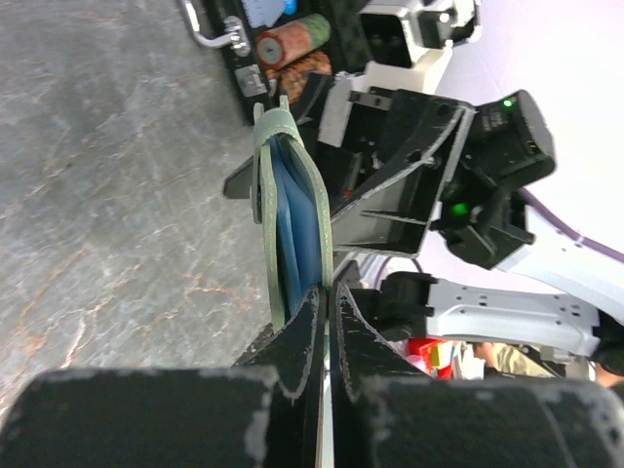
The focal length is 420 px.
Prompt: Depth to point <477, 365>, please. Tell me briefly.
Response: Roughly 1433 millimetres from the viewpoint.

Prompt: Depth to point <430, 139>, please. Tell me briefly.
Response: Roughly 249 millimetres from the viewpoint.

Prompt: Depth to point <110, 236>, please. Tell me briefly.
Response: Roughly 315 millimetres from the viewpoint.

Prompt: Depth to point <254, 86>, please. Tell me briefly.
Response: Roughly 426 millimetres from the viewpoint.

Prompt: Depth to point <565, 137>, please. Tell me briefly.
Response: Roughly 679 millimetres from the viewpoint.

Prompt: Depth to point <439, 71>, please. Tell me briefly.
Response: Roughly 302 millimetres from the viewpoint.

